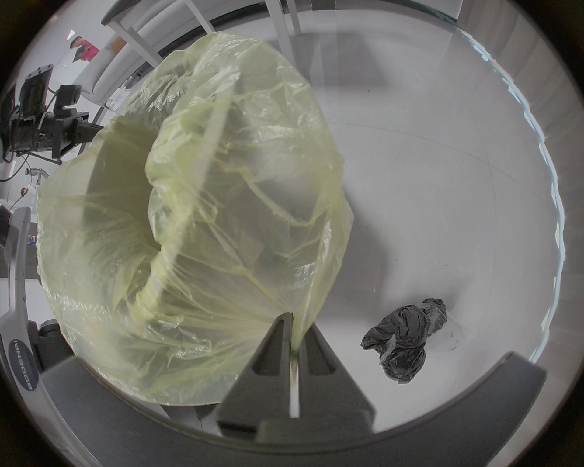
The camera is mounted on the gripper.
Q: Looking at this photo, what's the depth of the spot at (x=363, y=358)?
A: 23.4 cm.
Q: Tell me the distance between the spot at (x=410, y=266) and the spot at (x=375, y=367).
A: 20.9 cm or so.
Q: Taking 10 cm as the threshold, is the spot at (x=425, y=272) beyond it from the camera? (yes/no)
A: yes
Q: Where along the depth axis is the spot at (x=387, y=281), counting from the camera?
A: That's 23.9 cm.
